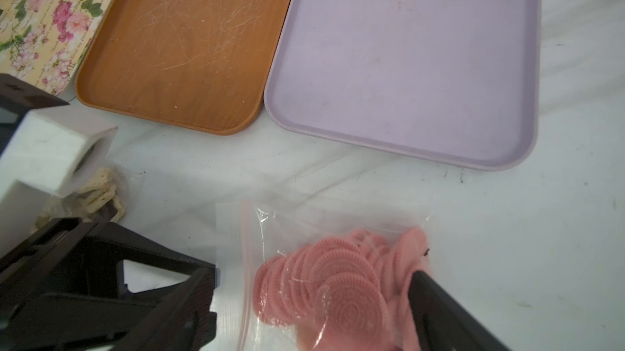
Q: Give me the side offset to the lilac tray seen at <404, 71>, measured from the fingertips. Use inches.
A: Roughly 3.3 in to the right for the lilac tray seen at <404, 71>.
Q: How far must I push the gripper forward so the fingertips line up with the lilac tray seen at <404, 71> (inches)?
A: The lilac tray seen at <404, 71> is 6.3 in ahead.
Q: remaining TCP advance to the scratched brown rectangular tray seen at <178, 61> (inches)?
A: Looks like 8.2 in.
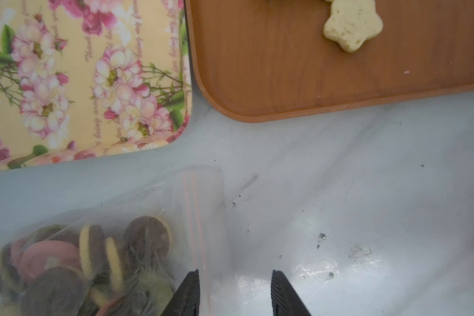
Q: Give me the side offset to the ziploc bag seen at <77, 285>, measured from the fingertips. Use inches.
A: Roughly 3.4 in to the left for the ziploc bag seen at <77, 285>.
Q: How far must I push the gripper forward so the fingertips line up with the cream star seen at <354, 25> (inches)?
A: The cream star seen at <354, 25> is 2.9 in ahead.
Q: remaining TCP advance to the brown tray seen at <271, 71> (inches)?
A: Looks like 2.9 in.
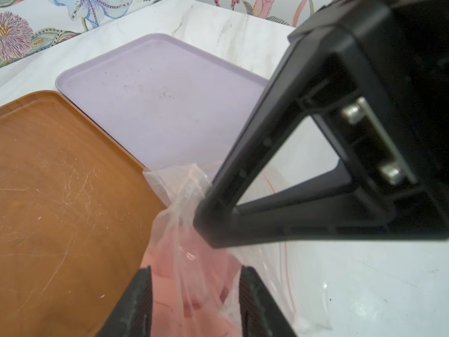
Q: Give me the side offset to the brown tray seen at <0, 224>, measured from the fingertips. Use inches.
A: Roughly 7.3 in to the left for the brown tray seen at <0, 224>.
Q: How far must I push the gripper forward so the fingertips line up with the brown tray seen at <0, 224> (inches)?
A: The brown tray seen at <0, 224> is 4.8 in ahead.
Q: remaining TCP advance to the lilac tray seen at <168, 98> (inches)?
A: Looks like 11.6 in.
